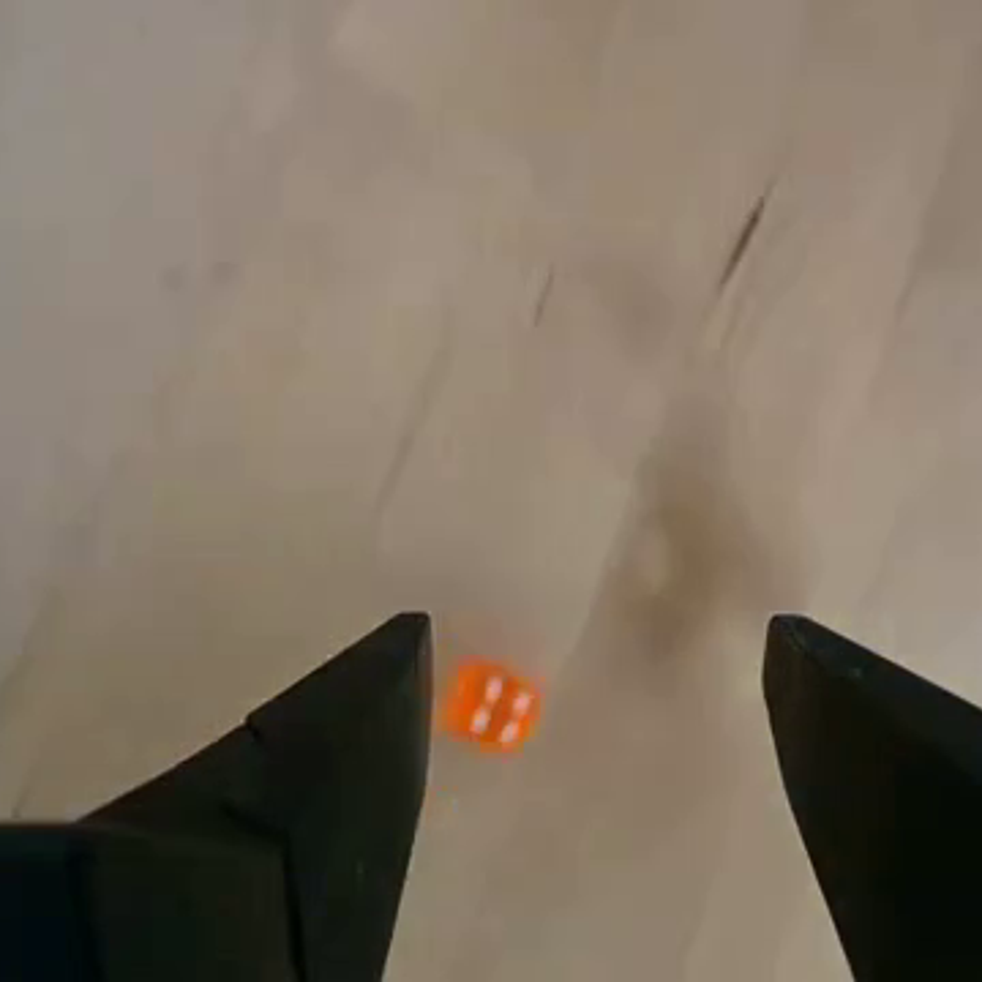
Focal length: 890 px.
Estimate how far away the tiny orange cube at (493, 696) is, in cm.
17.4
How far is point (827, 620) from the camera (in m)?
0.213
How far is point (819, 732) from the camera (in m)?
0.090
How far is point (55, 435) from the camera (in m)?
0.159
